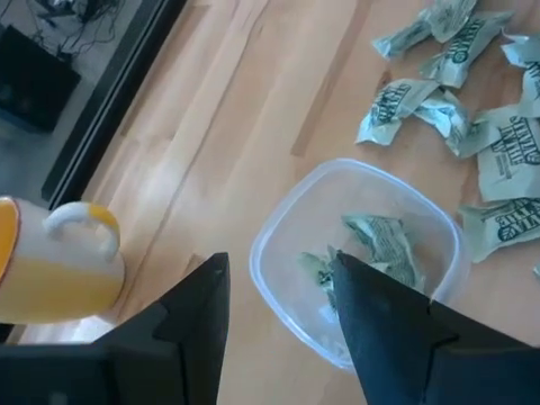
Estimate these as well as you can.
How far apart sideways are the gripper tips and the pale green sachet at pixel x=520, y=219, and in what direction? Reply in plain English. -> 12.1 cm right or so.
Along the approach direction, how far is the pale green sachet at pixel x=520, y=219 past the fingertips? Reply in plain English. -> Around 6.6 cm to go.
